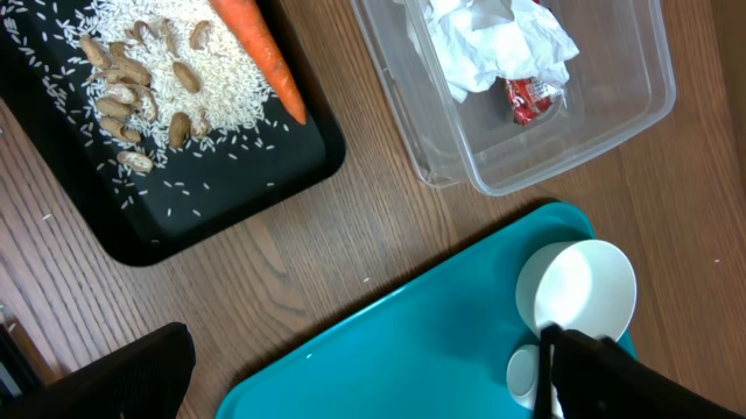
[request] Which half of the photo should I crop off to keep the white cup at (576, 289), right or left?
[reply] Left.
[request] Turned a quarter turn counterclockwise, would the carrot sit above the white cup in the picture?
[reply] No.
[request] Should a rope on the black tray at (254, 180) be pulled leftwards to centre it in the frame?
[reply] No.
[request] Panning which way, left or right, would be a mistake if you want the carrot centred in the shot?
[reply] Right.
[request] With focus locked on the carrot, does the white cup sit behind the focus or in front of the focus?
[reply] Behind the focus.
